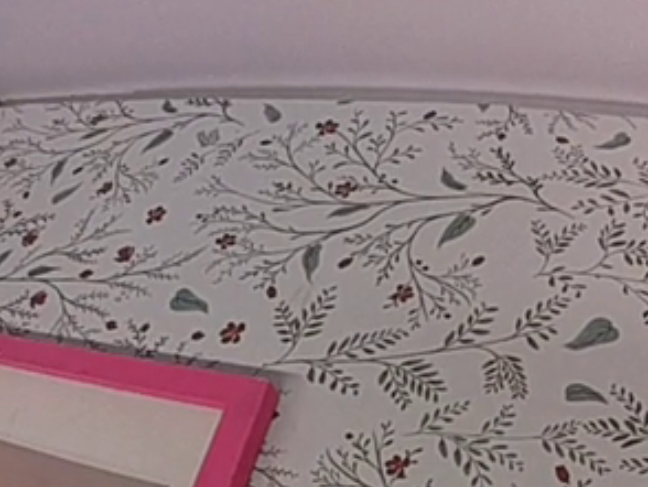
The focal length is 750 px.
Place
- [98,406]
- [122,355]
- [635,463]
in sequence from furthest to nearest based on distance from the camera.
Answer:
[122,355] → [98,406] → [635,463]

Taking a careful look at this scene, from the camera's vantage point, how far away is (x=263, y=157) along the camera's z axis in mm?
574

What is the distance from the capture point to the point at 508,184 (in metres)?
0.49

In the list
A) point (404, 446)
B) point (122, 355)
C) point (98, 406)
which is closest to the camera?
point (404, 446)

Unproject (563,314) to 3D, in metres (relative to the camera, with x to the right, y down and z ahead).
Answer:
(0.136, 0.039, 0.412)

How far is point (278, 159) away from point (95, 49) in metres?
0.25

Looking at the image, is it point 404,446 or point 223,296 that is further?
point 223,296

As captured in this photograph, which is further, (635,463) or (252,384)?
(252,384)

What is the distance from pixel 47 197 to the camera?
0.62 m

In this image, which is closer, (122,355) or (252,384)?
(252,384)

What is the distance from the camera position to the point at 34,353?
0.48m

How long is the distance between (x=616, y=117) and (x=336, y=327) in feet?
0.85

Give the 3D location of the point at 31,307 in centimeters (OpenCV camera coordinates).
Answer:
(-21.7, 4.3, 52.9)

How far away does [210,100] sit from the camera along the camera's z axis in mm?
648

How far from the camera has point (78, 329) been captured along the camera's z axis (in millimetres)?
502

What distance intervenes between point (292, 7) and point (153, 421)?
0.34 m

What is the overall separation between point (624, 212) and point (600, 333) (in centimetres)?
9.7

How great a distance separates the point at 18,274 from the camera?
56.0 centimetres

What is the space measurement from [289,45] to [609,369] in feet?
1.23

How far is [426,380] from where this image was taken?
405 mm

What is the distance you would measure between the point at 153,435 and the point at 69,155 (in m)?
0.33

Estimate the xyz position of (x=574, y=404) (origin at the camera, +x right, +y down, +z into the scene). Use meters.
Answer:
(0.131, 0.084, 0.372)

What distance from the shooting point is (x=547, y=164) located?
0.50 metres
